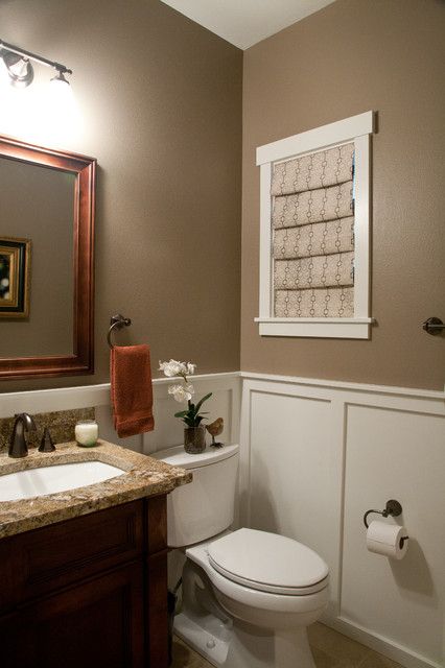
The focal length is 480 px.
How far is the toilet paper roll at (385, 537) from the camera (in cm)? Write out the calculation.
Edge pixels: (366, 532), (407, 545)
Actual span ≈ 16.0 cm
Apparent span = √((407 − 366)² + (545 − 532)²) = 43 px
Depth = focal length × actual span ÷ apparent span = 480 × 16.0 ÷ 43 = 178.6 cm
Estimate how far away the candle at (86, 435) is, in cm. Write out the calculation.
Edge pixels: (86, 420), (86, 447)
Actual span ≈ 9.4 cm
Apparent span = 447 − 420 = 27 px
Depth = focal length × actual span ÷ apparent span = 480 × 9.4 ÷ 27 = 167.1 cm
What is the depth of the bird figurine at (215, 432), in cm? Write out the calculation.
Edge pixels: (218, 418), (217, 448)
Actual span ≈ 12.9 cm
Apparent span = √((218 − 217)² + (448 − 418)²) = 30 px
Depth = focal length × actual span ÷ apparent span = 480 × 12.9 ÷ 30 = 206.4 cm
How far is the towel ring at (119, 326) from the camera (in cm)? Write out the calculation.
Edge pixels: (130, 319), (108, 346)
Actual span ≈ 13.8 cm
Apparent span = √((130 − 108)² + (346 − 319)²) = 35 px
Depth = focal length × actual span ÷ apparent span = 480 × 13.8 ÷ 35 = 189.3 cm
